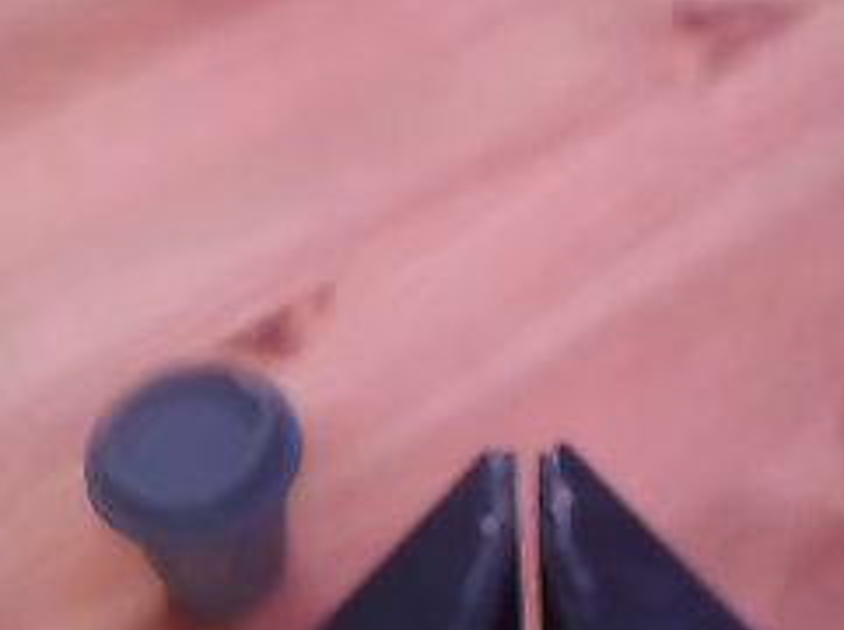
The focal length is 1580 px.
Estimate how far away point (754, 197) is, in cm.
35.7
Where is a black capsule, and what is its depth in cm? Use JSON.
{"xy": [194, 484], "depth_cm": 25.7}
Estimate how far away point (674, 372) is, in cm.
32.0
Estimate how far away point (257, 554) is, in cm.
27.0
